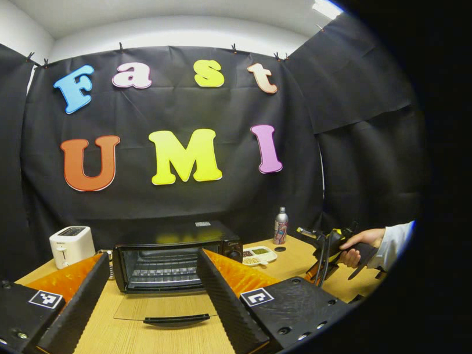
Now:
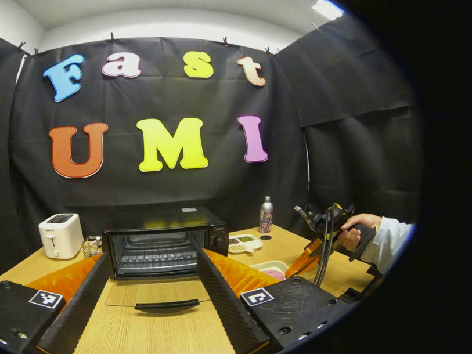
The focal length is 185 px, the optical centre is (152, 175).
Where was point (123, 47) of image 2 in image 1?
[132, 57]
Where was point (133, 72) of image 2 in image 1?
[143, 83]
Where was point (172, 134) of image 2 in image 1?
[184, 146]
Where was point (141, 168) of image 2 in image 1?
[154, 181]
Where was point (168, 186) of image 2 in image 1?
[181, 199]
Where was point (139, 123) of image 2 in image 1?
[151, 136]
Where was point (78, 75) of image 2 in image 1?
[88, 86]
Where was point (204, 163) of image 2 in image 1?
[218, 175]
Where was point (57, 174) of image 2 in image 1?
[69, 187]
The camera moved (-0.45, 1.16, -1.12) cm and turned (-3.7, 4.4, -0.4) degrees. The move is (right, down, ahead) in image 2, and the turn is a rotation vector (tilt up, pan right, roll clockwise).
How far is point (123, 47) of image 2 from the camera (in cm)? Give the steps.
Same point in image 1: (132, 57)
Lens distortion: too large to triangulate
Depth ~ 83.9 cm
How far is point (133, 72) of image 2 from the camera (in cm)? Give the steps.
Same point in image 1: (143, 83)
Lens distortion: too large to triangulate
Depth ~ 85.7 cm
